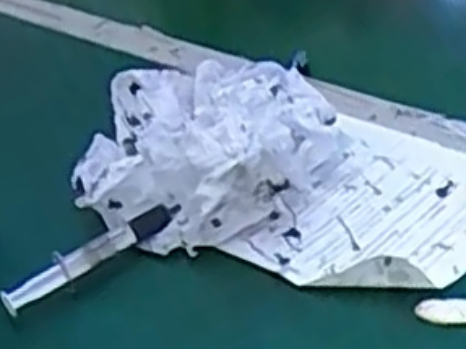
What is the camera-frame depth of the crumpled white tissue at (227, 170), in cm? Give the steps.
Opposite edges: (81, 158), (345, 158)
Real size across the view ≈ 18.4 cm
Size in the image = 345 − 81 = 264 px
Focal length ≈ 940 px
Distance from the camera = focal length × real size ÷ size in the image = 940 × 18.4 ÷ 264 = 65.5 cm
